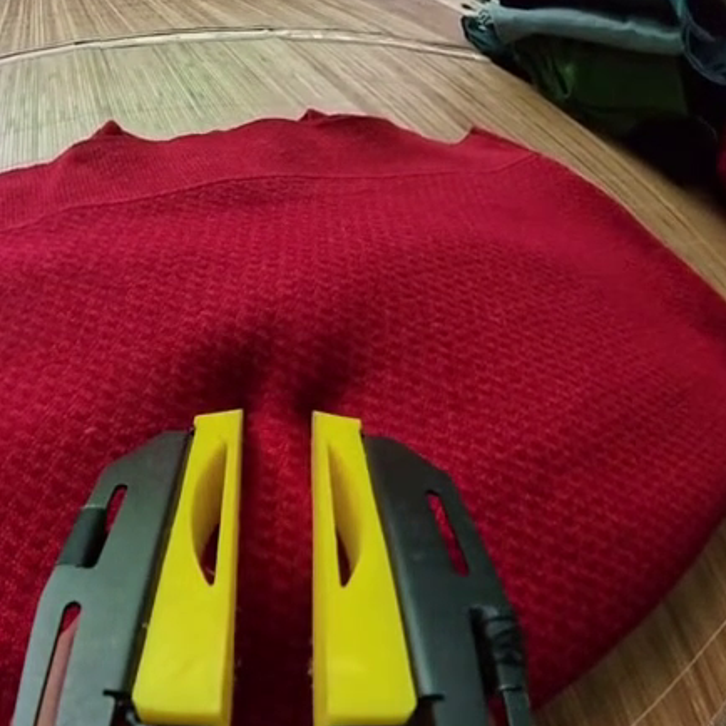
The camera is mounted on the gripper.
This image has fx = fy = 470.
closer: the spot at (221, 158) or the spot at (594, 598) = the spot at (594, 598)
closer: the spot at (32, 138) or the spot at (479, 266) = the spot at (479, 266)
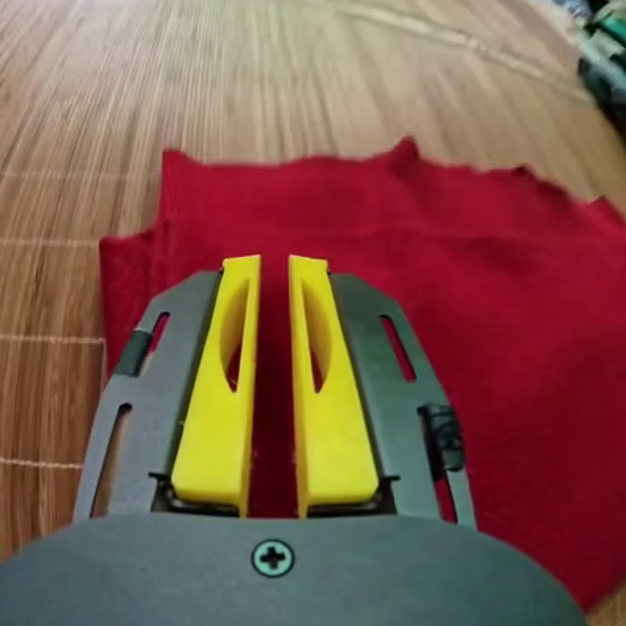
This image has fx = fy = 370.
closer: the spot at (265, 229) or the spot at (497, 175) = the spot at (265, 229)
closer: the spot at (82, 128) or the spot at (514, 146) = the spot at (82, 128)
